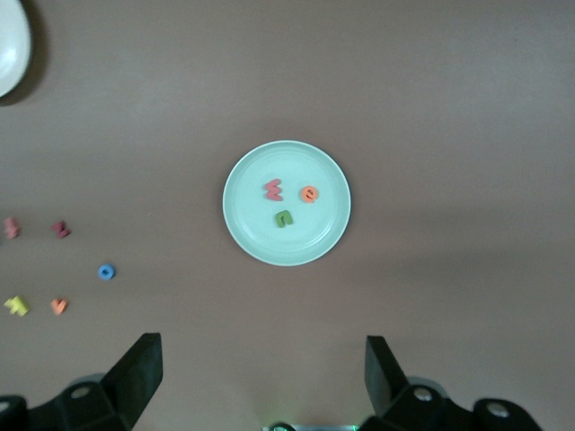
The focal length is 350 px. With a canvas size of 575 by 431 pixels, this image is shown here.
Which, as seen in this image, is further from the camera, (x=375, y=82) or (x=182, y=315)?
(x=182, y=315)

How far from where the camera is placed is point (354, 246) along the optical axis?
1.904 ft

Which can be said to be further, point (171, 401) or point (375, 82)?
point (171, 401)

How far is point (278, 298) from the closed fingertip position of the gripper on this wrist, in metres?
0.450

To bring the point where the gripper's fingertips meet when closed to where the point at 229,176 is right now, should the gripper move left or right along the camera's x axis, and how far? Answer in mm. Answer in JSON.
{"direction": "left", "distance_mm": 81}

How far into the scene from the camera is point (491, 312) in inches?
23.62

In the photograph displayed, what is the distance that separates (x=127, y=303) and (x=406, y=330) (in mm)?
499

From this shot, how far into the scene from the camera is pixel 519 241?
571 millimetres

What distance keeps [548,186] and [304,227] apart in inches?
15.57

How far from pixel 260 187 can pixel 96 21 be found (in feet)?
1.132

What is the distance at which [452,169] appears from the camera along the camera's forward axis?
548 millimetres

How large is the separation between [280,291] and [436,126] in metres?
0.368

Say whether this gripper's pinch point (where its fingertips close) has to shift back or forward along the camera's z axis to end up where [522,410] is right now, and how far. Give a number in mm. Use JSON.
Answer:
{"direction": "back", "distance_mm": 67}

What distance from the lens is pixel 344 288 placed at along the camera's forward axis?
59.8 centimetres

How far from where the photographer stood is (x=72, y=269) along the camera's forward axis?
1.982ft

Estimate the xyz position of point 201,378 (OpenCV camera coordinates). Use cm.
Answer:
(-16.5, 30.3, 64.8)

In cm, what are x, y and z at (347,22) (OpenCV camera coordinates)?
(8.4, -28.4, 50.4)

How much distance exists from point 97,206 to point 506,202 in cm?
67.1

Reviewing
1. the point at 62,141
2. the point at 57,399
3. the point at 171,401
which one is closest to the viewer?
the point at 57,399

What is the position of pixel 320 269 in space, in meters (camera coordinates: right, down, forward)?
(0.052, 0.090, 0.591)

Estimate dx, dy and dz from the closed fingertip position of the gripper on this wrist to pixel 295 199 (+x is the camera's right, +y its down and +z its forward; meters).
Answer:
(0.019, -0.087, 0.397)

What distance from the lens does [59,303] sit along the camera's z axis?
61.6cm

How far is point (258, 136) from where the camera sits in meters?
0.545

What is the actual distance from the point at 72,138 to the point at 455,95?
0.604 meters

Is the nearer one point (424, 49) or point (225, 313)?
point (424, 49)

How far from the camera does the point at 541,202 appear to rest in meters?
0.555

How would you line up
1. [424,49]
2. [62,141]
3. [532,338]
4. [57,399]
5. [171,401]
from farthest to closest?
1. [171,401]
2. [532,338]
3. [62,141]
4. [424,49]
5. [57,399]
